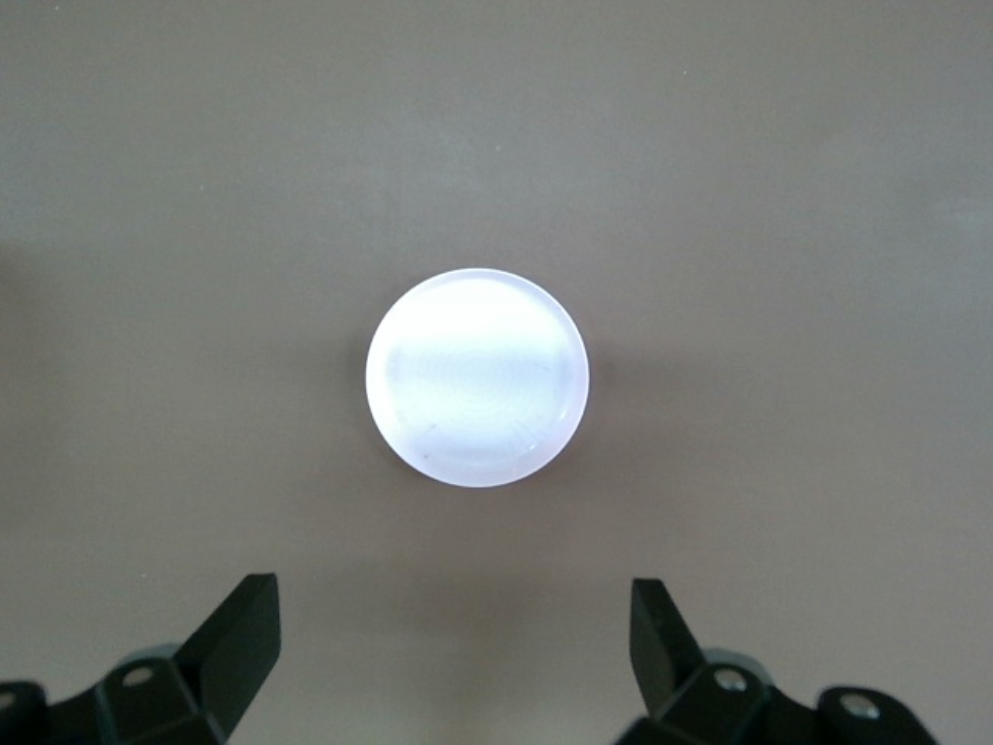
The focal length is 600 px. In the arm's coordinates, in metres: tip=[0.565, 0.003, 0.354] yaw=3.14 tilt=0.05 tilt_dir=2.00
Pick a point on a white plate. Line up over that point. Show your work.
White plate: at (477, 368)
Going straight down, the gripper lands at: (475, 379)
Offset right in the image ≈ 0.002 m
Offset up in the image ≈ 0.010 m
Image right, in the arm's axes = (cos(yaw), sin(yaw)) = (cos(3.14), sin(3.14)) = (-1.000, 0.002)
Image up, in the arm's axes = (-sin(yaw), cos(yaw)) = (-0.002, -1.000)
Move = offset right × image right + offset up × image up = 0.002 × (-1.000, 0.002) + 0.010 × (-0.002, -1.000) = (-0.002, -0.010) m
Target = tip + move = (0.565, 0.003) + (-0.002, -0.010) = (0.563, -0.007) m
Length of the move = √((-0.002)² + (-0.010)²) = 0.010 m
Already lined up (within 0.02 m)? 0.010 < 0.02, so yes
